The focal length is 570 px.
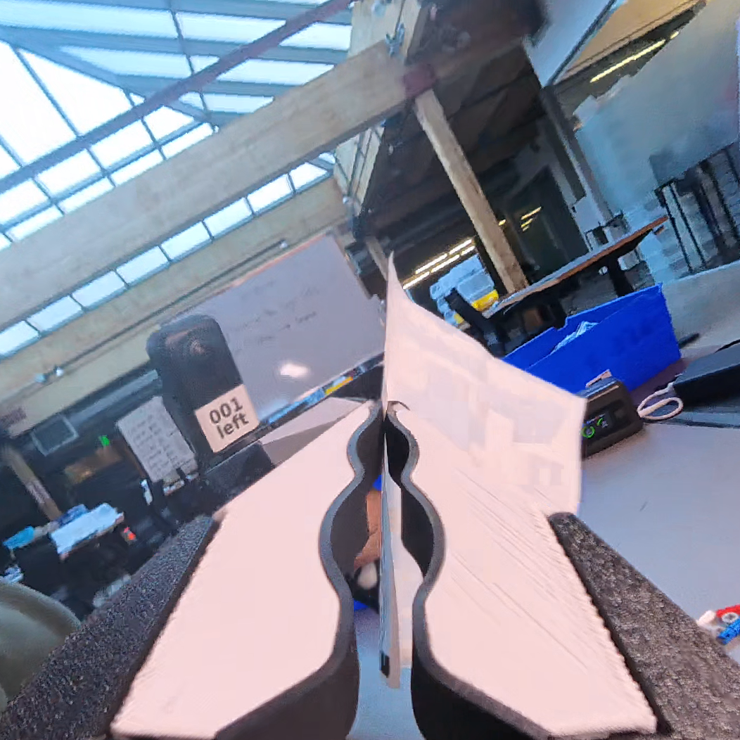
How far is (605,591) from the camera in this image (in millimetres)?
76

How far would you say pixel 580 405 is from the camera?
176mm

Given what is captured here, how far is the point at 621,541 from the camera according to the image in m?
0.39

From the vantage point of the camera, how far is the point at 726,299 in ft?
13.28

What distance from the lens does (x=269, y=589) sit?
0.08 metres

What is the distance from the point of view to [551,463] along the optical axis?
0.17 metres

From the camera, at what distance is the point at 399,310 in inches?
5.97

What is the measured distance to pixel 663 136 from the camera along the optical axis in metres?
5.32
